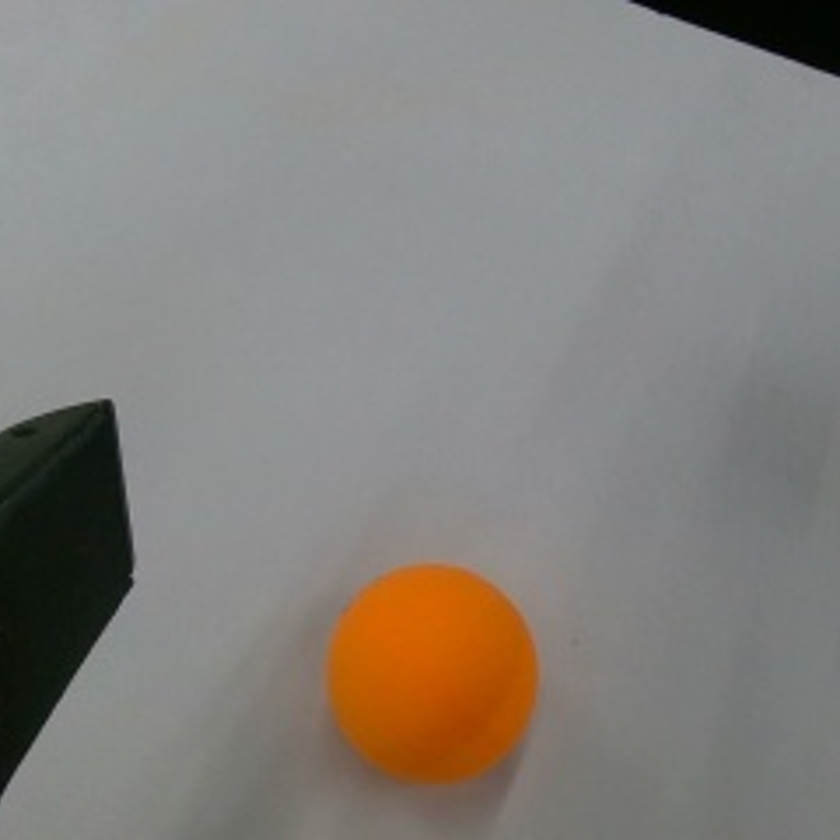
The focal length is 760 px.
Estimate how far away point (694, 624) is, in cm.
17.8
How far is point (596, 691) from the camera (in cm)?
16.7
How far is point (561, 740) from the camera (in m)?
0.161
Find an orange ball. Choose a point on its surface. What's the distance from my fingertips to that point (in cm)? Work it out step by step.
Where the fingertips would meet: pixel (478, 463), depth ≈ 11.2 cm
Orange ball: pixel (432, 656), depth ≈ 12.9 cm
Ahead = object depth − fingertip depth = 12.9 − 11.2 = 1.7 cm
Right of the fingertips ≈ -0.6 cm
Down from the fingertips ≈ 3.4 cm
Straight-line distance = √(ahead² + right² + down²) = √(1.7² + (-0.6)² + 3.4²) = 3.8 cm
